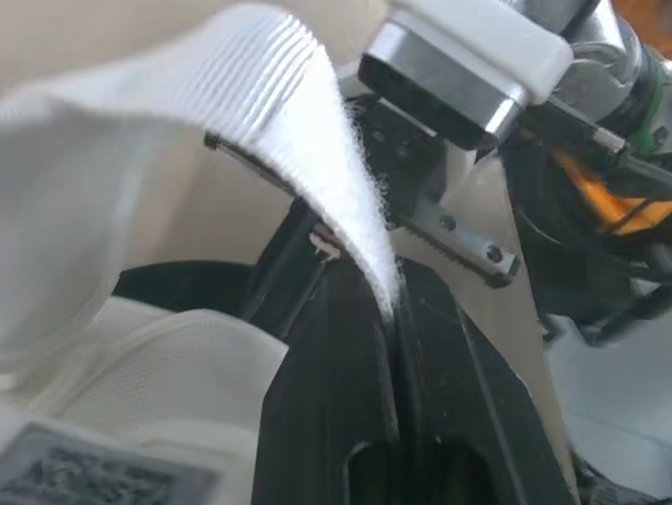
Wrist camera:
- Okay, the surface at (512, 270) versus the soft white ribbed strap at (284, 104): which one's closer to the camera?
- the soft white ribbed strap at (284, 104)
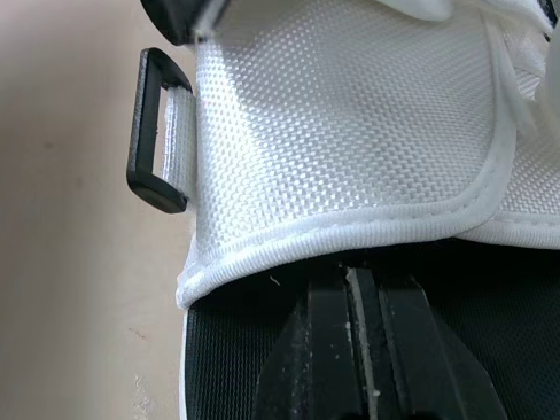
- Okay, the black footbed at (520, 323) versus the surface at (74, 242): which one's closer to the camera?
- the black footbed at (520, 323)
